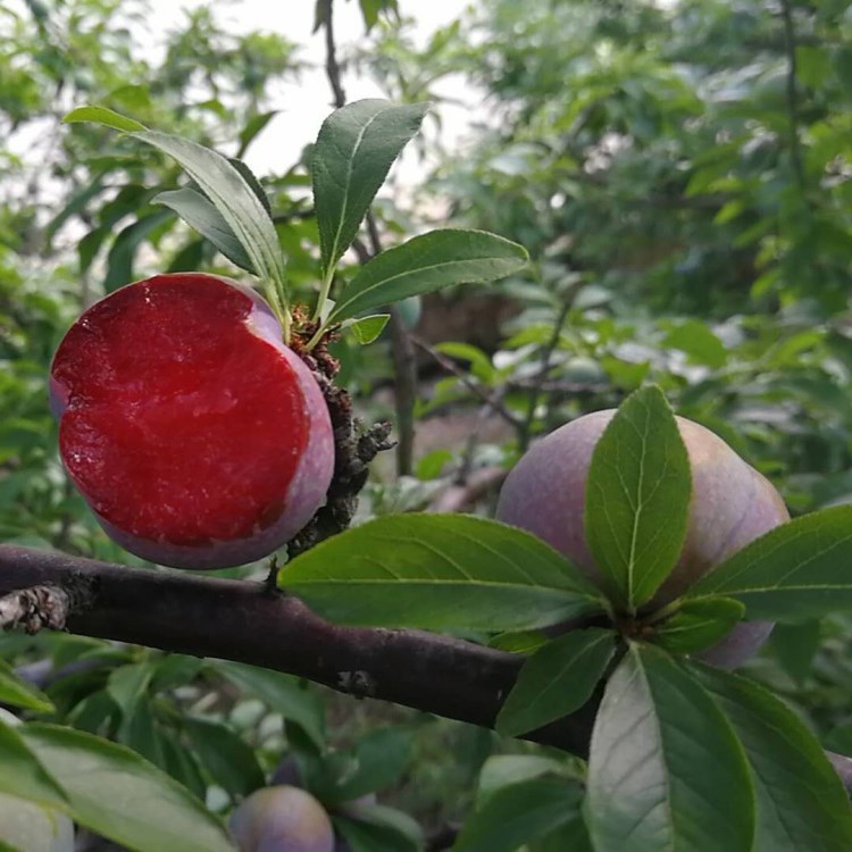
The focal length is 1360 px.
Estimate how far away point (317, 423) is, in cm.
25.3
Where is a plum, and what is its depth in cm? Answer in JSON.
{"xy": [191, 423], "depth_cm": 25.9}
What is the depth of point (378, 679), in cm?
26.3
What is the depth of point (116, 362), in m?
0.265
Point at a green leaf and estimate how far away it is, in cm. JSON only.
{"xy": [440, 576], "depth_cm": 24.4}
